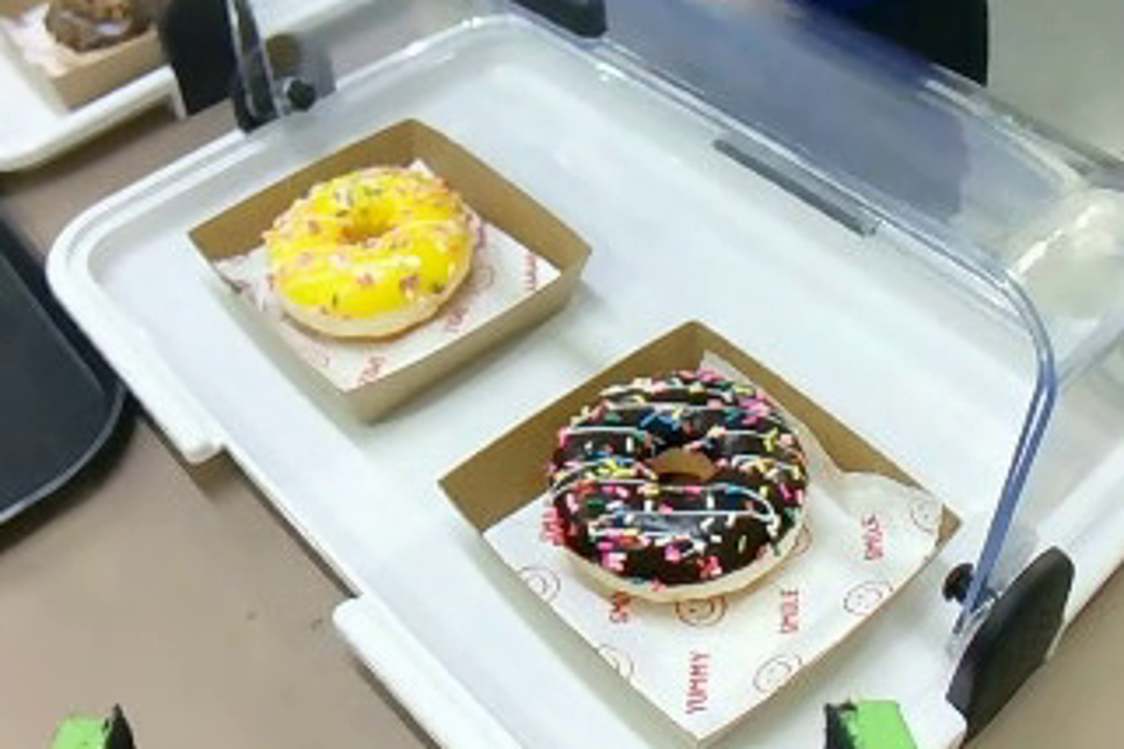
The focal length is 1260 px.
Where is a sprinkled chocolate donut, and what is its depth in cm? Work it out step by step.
Location: (681, 470)
Opposite edges: (552, 501), (802, 470)
Span in pixels = √((802 − 552)² + (501 − 470)²) = 252 px
Real span ≈ 9.0 cm
Distance = focal length × real span / span in pixels = 1260 × 9.0 / 252 = 45.0 cm
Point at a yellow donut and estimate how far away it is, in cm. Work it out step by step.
Location: (369, 257)
Opposite edges: (267, 253), (470, 253)
Span in pixels = 470 − 267 = 203 px
Real span ≈ 9.1 cm
Distance = focal length × real span / span in pixels = 1260 × 9.1 / 203 = 56.5 cm
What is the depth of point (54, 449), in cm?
51.8
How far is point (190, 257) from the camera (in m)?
0.59
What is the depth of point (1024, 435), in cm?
32.0
